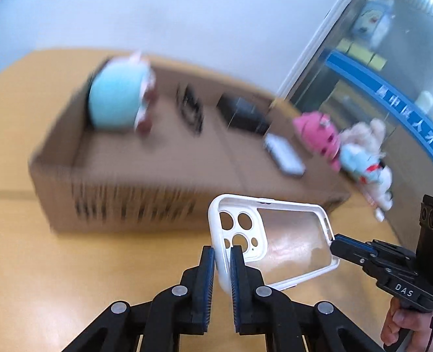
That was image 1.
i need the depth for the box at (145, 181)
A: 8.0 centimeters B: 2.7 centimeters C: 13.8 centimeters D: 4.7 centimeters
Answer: C
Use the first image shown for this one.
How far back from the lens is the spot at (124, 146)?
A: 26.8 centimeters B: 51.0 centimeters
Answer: A
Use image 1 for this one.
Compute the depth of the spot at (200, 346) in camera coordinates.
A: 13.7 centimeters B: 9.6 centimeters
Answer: A
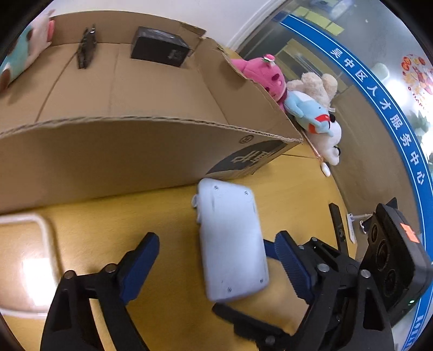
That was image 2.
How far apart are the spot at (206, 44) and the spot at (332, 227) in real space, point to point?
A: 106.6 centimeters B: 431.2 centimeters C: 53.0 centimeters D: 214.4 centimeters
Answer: C
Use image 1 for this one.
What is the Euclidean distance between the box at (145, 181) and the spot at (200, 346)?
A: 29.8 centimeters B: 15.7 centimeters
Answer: B
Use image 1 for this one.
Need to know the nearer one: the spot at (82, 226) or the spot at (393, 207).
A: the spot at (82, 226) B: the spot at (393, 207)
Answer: A
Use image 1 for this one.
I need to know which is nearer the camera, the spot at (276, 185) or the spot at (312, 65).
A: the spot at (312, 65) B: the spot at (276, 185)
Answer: B
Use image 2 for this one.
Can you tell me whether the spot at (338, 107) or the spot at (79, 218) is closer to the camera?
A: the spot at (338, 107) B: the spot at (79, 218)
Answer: B
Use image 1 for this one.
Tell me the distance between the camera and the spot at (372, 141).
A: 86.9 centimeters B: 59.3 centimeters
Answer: B
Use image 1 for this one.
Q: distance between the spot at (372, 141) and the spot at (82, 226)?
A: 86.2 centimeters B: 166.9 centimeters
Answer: A
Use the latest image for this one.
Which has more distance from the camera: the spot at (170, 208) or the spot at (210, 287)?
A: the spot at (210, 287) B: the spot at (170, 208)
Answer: B
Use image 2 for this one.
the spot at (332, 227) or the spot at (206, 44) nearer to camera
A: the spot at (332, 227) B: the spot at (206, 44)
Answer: B
